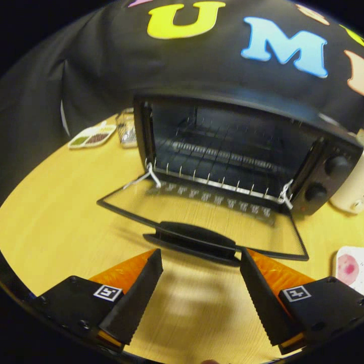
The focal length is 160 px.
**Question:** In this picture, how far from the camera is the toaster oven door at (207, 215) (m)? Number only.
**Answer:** 0.277

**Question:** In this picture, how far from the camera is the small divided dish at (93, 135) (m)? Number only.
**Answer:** 0.502

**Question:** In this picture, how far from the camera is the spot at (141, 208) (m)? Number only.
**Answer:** 0.288

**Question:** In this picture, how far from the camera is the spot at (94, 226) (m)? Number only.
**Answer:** 0.256

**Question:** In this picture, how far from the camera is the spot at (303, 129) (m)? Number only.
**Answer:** 0.149

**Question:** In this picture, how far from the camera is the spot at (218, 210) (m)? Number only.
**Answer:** 0.284

